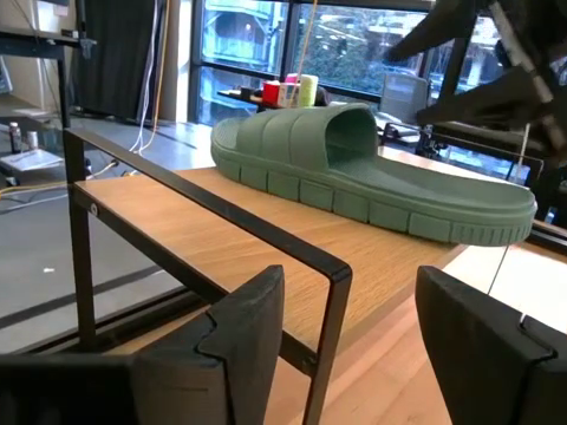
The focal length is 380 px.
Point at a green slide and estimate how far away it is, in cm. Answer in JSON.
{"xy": [295, 152], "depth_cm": 23.0}
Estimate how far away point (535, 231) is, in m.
0.70
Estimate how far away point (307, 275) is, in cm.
16.9
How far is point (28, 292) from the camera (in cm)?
162.0
